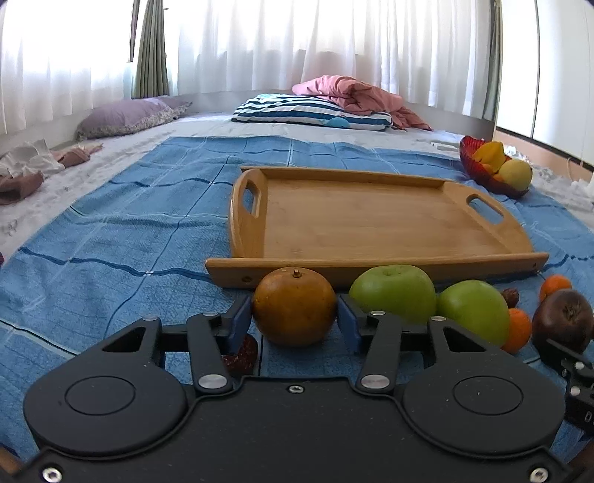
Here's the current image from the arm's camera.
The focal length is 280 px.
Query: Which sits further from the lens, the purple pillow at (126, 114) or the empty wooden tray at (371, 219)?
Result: the purple pillow
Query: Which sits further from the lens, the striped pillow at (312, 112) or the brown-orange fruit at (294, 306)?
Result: the striped pillow
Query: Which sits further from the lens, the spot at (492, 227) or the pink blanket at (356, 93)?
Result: the pink blanket at (356, 93)
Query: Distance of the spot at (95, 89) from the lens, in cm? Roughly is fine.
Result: about 95 cm
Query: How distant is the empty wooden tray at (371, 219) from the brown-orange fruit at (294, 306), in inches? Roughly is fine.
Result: about 8 in
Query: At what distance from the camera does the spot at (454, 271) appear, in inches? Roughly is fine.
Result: about 9 in
